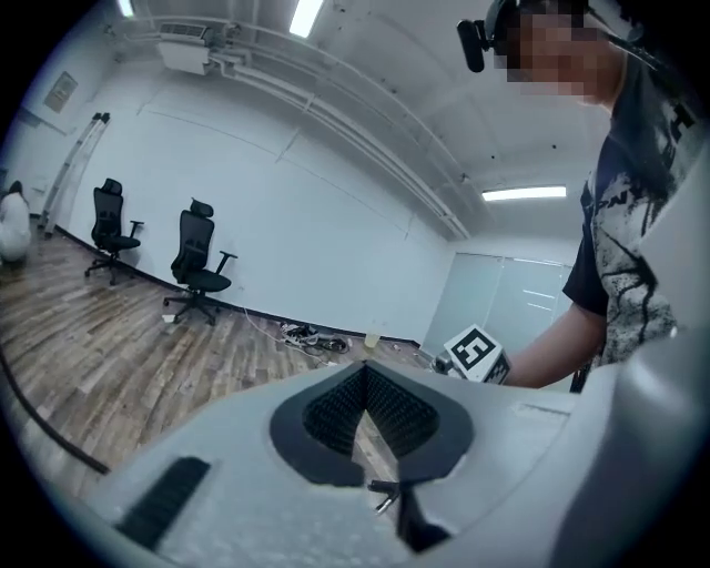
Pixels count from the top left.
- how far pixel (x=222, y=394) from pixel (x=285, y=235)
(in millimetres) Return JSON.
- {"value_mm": 1876}
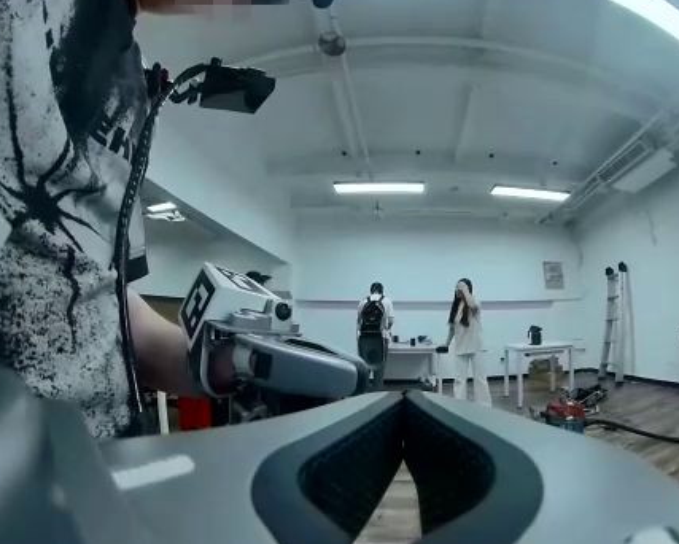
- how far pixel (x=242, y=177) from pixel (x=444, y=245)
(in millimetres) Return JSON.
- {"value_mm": 3409}
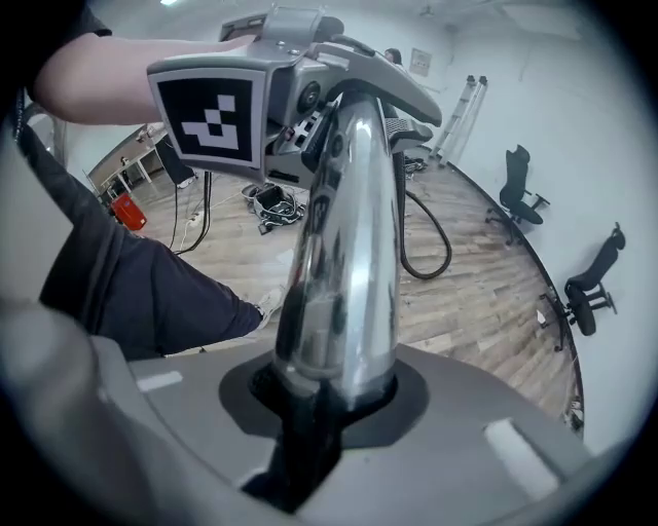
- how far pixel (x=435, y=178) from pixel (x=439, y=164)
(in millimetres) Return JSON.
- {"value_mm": 925}
